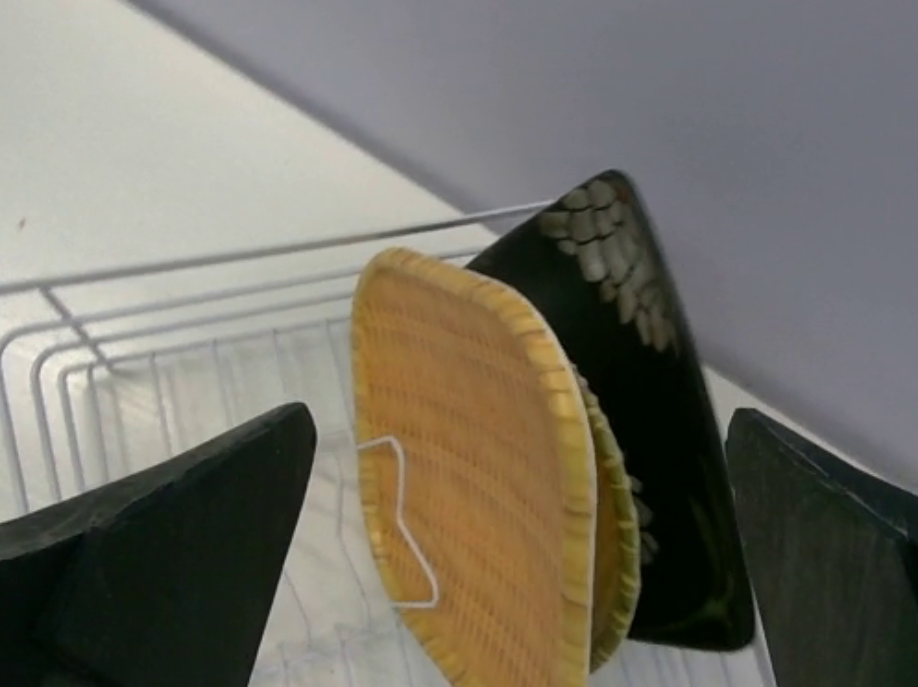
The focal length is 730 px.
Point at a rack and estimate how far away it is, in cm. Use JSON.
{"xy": [91, 375], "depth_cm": 38.2}
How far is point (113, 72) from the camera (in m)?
0.421
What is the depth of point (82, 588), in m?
0.076
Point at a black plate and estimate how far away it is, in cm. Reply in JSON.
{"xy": [588, 265], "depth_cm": 29.7}
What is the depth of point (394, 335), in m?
0.334
